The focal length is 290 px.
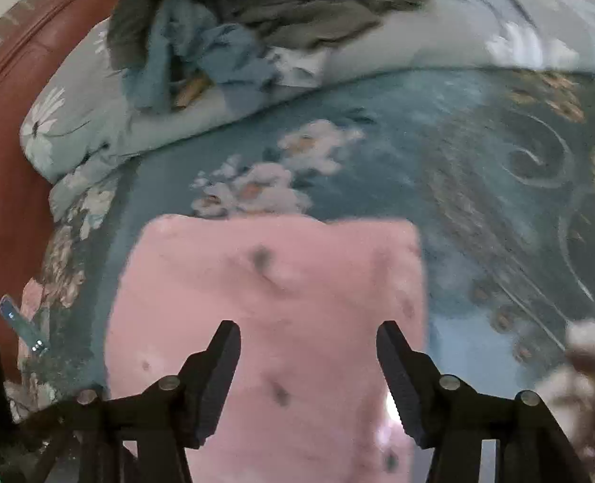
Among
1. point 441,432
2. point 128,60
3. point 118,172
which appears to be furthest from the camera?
point 118,172

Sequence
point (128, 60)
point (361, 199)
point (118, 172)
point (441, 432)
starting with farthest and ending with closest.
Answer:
point (118, 172), point (128, 60), point (361, 199), point (441, 432)

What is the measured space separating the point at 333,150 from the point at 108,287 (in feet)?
1.349

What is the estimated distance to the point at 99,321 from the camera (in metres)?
0.394

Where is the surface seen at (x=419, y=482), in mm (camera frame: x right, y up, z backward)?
(85, -169, -138)

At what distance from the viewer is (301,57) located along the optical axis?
0.966 ft

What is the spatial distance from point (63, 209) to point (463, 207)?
0.907 meters

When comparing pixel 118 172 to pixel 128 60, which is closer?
pixel 128 60

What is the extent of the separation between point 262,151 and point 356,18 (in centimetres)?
20.7

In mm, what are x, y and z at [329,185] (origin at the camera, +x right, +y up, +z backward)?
(31, 54, -276)

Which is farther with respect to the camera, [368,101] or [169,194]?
[169,194]

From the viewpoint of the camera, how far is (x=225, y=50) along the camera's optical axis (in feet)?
1.088

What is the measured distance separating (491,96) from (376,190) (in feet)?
0.555

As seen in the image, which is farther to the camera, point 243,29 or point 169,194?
point 169,194

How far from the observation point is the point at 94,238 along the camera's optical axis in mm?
508

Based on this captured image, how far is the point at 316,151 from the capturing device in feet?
0.982

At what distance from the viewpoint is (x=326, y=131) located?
0.999ft

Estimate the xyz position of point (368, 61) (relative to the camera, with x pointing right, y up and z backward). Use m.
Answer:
(0.080, 0.211, -0.286)

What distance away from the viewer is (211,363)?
8.4 centimetres

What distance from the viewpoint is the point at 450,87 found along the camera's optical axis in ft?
0.821

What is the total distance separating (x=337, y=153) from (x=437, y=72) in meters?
0.159

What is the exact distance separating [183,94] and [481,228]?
1.417 ft

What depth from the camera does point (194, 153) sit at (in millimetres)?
416
